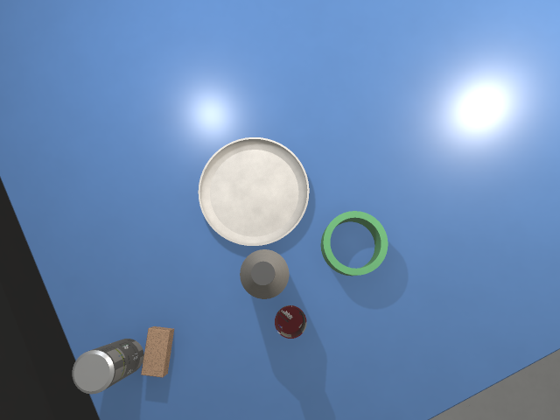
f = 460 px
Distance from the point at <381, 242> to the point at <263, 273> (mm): 205 millimetres
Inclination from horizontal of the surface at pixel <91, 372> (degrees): 0°
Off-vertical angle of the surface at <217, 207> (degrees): 89°
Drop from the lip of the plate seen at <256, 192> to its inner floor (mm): 16 millimetres
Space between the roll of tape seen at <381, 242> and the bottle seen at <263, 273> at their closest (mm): 60 millimetres
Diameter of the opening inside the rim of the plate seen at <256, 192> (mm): 170 millimetres
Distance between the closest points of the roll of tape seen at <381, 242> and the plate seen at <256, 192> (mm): 41 millimetres
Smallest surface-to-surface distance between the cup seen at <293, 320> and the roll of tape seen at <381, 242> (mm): 79 millimetres
